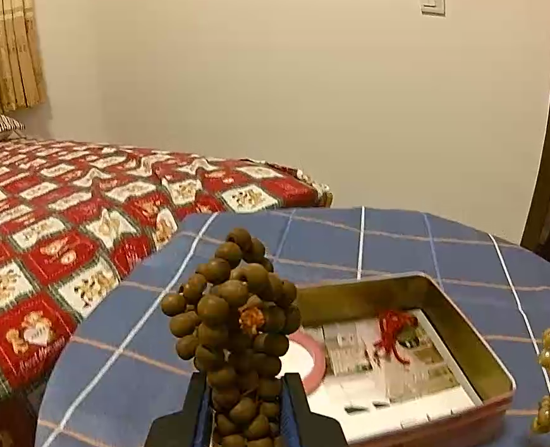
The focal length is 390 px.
Prompt: Which lies at a shorter distance from the camera: the spot at pixel (450, 384) or the spot at pixel (133, 269)? Answer in a sentence.
Response: From the camera's viewpoint, the closer of the spot at pixel (450, 384) and the spot at pixel (133, 269) is the spot at pixel (450, 384).

Prompt: What is the distance between the camera and the spot at pixel (82, 325), in cm? Answer in a sentence.
Response: Along the camera's viewing axis, the spot at pixel (82, 325) is 32.2 centimeters out.

Prompt: distance the spot at pixel (342, 40) and the spot at pixel (310, 167)
In cm, please. Answer in a sentence.
Response: A straight line from the spot at pixel (342, 40) to the spot at pixel (310, 167) would be 58.6 centimeters long.

